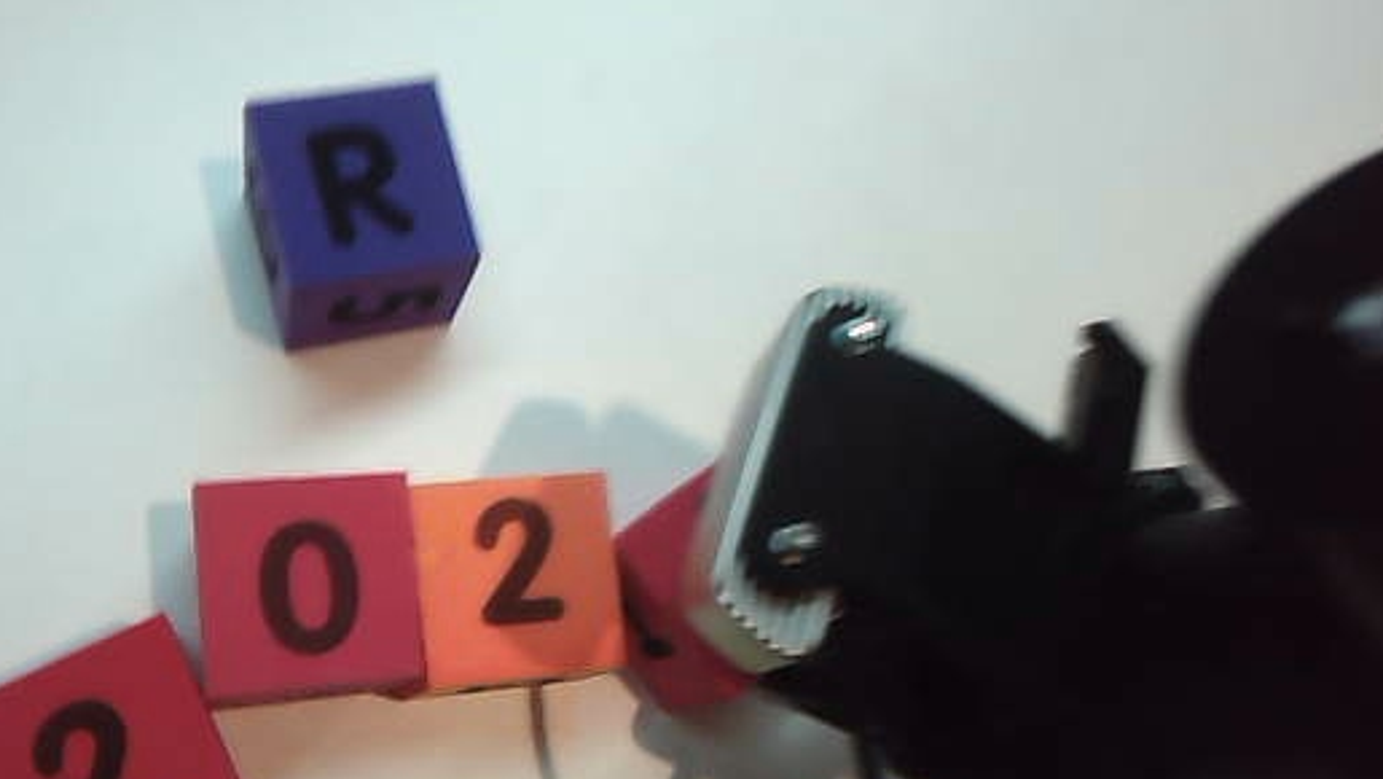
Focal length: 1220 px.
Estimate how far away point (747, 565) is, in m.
0.214
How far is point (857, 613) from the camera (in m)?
0.228
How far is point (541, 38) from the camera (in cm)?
39.1
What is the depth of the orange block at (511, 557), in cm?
30.2
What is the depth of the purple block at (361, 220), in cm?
33.2
